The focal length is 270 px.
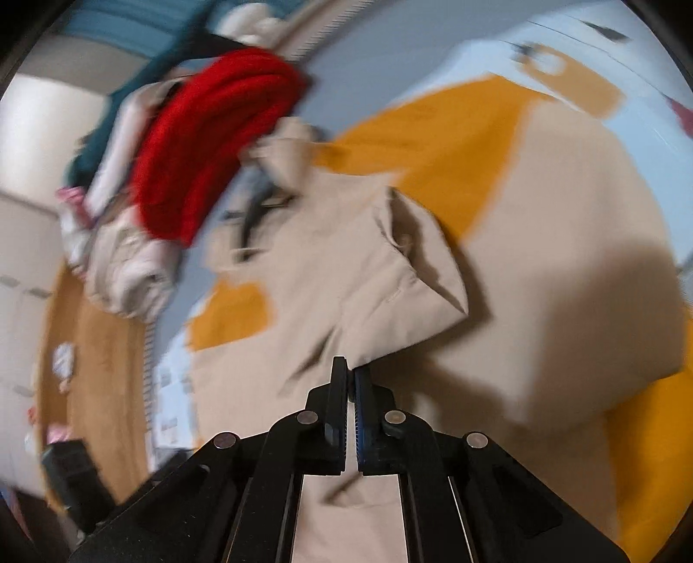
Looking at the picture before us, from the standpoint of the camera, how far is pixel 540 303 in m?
0.119

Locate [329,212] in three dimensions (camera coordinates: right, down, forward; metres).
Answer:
(-0.017, -0.080, 0.255)

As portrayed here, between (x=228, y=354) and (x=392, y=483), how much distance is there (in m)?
0.252

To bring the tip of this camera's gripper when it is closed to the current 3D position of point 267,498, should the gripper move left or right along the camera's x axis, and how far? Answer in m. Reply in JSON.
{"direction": "left", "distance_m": 0.020}

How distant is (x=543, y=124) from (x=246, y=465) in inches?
10.48

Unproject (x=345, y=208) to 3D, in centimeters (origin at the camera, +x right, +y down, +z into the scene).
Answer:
(-0.2, -8.1, 24.5)

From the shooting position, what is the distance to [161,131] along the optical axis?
14.84 inches

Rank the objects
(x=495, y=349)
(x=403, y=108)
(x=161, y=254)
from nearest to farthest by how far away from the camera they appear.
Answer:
(x=495, y=349) < (x=403, y=108) < (x=161, y=254)

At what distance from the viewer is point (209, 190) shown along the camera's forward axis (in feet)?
1.839

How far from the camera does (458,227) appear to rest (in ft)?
0.545

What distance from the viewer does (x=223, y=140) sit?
47.2 centimetres

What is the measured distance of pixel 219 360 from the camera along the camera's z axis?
1.066ft

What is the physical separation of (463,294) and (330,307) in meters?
0.101

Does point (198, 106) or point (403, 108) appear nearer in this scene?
point (403, 108)

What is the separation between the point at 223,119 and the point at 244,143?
3.18 inches

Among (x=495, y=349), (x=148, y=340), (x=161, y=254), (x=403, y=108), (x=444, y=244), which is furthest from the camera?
(x=148, y=340)

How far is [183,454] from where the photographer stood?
1.478 feet

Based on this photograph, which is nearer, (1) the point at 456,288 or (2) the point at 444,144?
(1) the point at 456,288

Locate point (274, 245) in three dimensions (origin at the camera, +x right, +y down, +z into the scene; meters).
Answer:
(-0.084, -0.056, 0.300)

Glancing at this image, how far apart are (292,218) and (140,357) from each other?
1.104m

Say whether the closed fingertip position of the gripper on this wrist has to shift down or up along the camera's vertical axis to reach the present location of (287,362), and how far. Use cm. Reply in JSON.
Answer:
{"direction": "down", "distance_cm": 2.5}

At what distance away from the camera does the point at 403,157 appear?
0.213 metres

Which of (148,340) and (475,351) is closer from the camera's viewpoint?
(475,351)

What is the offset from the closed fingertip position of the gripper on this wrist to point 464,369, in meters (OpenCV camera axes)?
(0.068, 0.008, 0.012)

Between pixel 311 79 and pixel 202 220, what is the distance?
1.503 ft

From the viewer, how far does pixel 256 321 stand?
0.284 m

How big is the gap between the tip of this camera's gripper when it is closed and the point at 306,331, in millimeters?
96
